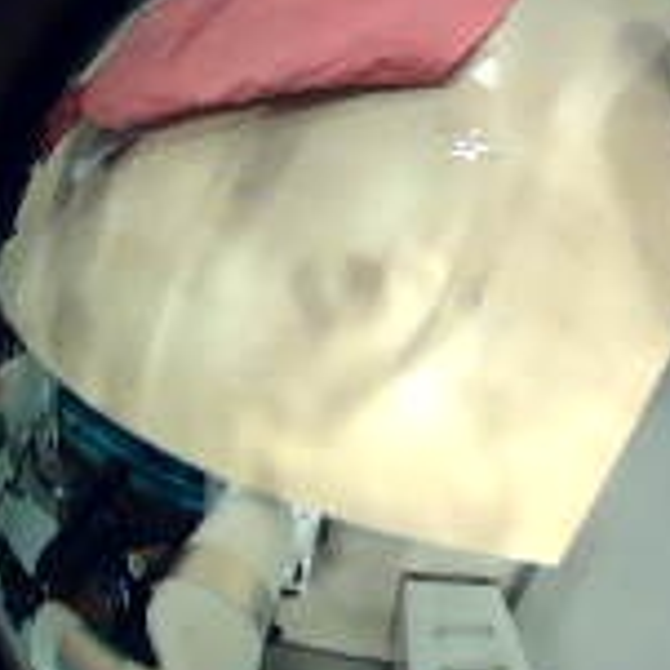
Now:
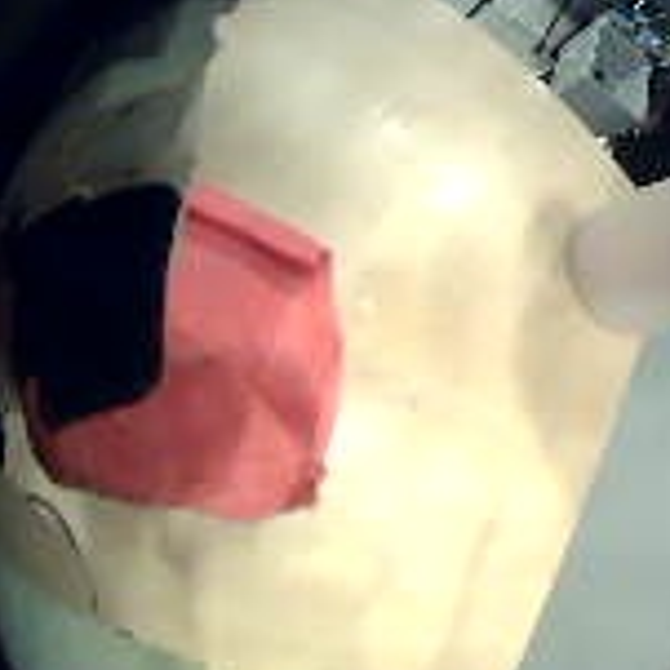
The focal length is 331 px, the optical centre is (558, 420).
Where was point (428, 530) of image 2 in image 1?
[496, 301]
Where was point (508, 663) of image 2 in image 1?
[568, 520]
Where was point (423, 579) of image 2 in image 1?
[483, 363]
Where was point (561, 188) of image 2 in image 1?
[651, 15]
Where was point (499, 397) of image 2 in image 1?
[590, 173]
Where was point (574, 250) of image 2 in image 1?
[669, 64]
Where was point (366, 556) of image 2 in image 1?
[421, 316]
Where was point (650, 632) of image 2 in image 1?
out of view
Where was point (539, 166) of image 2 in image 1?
out of view
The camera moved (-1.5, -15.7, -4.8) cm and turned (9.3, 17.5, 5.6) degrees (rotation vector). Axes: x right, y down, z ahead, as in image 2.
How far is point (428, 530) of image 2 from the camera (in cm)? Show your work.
Match in image 1: (496, 301)
Lens distortion: too large to triangulate
Estimated depth ≈ 30.6 cm
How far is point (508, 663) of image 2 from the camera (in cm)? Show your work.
Match in image 1: (568, 520)
Lens distortion: too large to triangulate
Estimated depth ≈ 39.7 cm
